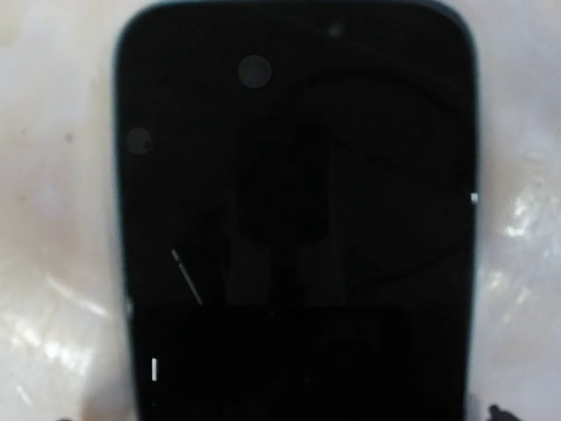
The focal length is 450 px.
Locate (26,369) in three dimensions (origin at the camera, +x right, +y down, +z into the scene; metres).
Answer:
(-0.059, 0.037, 0.094)

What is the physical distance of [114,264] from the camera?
92 mm

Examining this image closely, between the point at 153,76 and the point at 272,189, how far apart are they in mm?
33

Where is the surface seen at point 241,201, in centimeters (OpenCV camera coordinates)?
(-0.7, -0.2, 8.9)

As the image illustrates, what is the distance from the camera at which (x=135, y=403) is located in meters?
0.095

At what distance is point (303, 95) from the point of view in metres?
0.088

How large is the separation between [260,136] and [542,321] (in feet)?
0.257

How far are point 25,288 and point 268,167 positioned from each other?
61mm

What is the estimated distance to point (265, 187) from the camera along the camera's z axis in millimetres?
89

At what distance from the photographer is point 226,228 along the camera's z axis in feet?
0.294

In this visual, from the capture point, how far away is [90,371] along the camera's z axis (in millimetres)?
94

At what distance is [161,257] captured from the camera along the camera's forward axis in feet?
0.299

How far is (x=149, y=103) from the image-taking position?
8.8cm

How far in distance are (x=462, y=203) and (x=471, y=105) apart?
2.1 cm

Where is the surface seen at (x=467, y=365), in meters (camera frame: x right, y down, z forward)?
(0.044, 0.036, 0.095)

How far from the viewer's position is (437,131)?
0.292 ft

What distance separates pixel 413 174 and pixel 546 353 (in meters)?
0.057

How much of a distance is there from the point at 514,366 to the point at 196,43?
102mm
